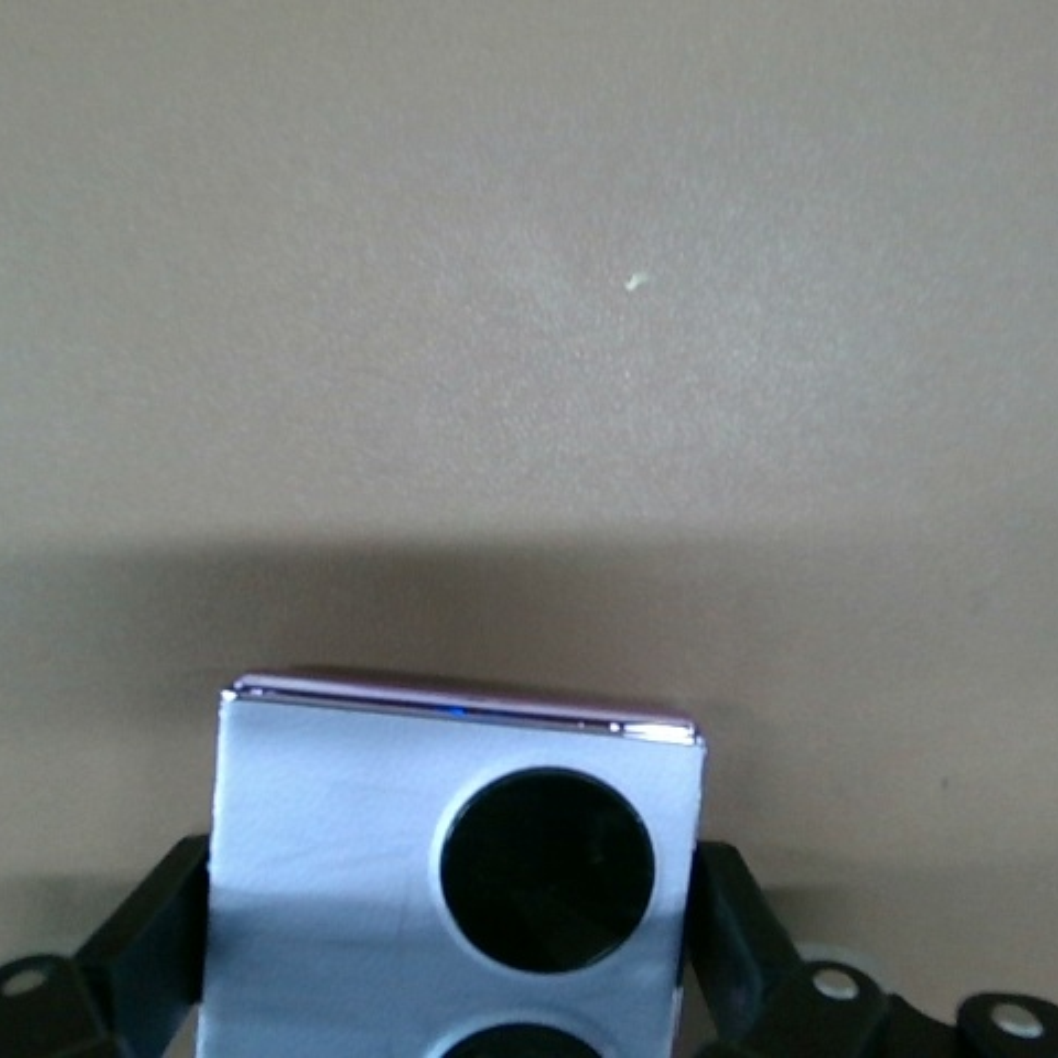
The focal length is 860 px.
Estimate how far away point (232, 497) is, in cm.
14.1
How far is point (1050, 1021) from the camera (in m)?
0.095
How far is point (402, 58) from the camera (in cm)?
13.6
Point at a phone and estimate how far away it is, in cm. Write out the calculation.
Pixel: (450, 860)
Endpoints: (210, 858), (687, 891)
Size in the image = √((687 − 210)² + (891 − 858)²) = 478 px
Physical size ≈ 7.2 cm
Distance = focal length × physical size / size in the image = 860 × 7.2 / 478 = 13.0 cm
